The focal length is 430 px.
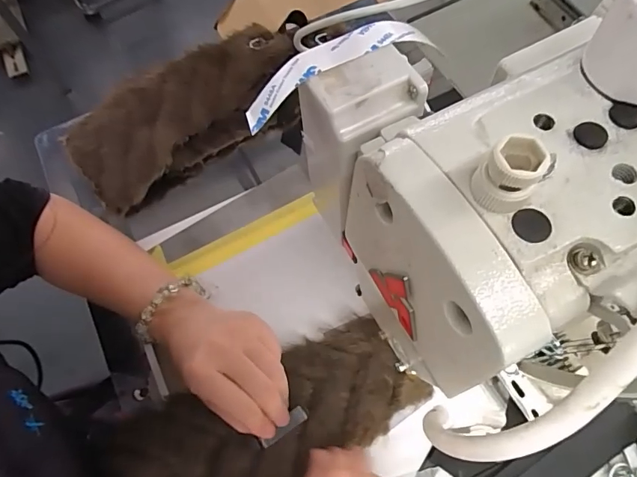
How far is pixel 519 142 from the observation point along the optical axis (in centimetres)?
13.4

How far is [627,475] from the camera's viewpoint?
0.33m

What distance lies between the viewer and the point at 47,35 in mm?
1717

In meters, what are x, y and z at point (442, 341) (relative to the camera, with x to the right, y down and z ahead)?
(0.049, 0.041, 0.170)

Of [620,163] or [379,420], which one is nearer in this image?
[620,163]

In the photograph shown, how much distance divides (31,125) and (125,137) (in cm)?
164.1

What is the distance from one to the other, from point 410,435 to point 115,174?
0.38 meters

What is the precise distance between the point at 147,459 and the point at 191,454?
36mm

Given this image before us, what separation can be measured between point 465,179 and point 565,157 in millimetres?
38

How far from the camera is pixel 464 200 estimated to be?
147 mm

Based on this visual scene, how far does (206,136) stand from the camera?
0.46m

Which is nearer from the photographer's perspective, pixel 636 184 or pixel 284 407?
pixel 636 184

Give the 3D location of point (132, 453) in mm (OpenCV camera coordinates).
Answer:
(-151, 175, 346)

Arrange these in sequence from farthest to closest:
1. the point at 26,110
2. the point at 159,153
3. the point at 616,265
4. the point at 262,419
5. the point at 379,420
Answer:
the point at 26,110
the point at 159,153
the point at 379,420
the point at 262,419
the point at 616,265

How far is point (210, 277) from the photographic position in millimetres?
411

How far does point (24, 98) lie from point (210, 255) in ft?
5.83

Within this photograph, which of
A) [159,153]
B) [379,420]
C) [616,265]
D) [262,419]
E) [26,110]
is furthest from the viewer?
[26,110]

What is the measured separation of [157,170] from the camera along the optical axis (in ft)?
1.44

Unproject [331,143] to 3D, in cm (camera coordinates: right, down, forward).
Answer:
(0.6, -4.3, 19.4)

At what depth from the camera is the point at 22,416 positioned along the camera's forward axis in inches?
11.80

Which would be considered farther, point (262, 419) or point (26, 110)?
point (26, 110)

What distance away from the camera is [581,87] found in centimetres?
16.5

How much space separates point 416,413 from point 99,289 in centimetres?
29.0
